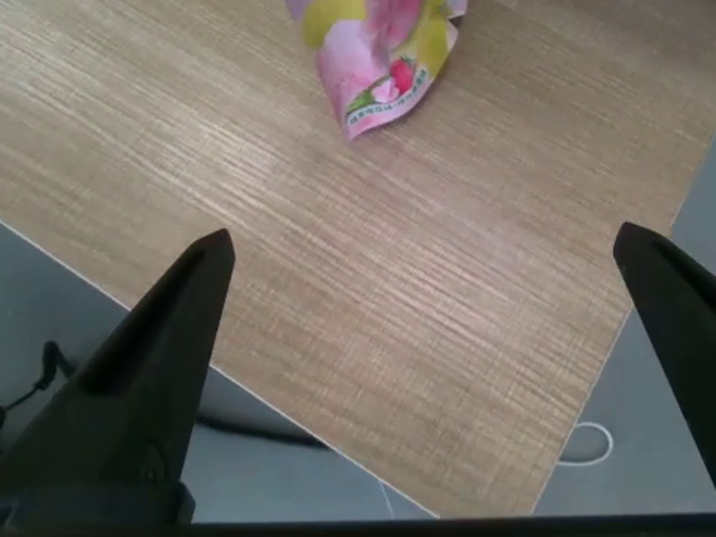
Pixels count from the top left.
need distance the surface at 439,33 to the surface at 622,166
A) 4.8 inches
B) 3.3 inches
A) 4.8 inches
Not the pixel distance, the real one: how far is the surface at 522,140 from the surface at 537,367?
A) 4.8 inches
B) 7.9 inches
C) 12.9 inches
A) 4.8 inches
6 inches — is the surface at 191,308 closer than that to the camera?
A) Yes
B) No
A) Yes
Measure how far the surface at 387,442 and the surface at 482,264 are from each other.
A) 1.1 inches
B) 0.6 inches
C) 2.1 inches
D) 3.9 inches
D) 3.9 inches
Looking at this photo, what's the depth of the surface at 537,367?
A) 5.7 inches
B) 23.9 inches
C) 9.2 inches
D) 14.8 inches
C) 9.2 inches
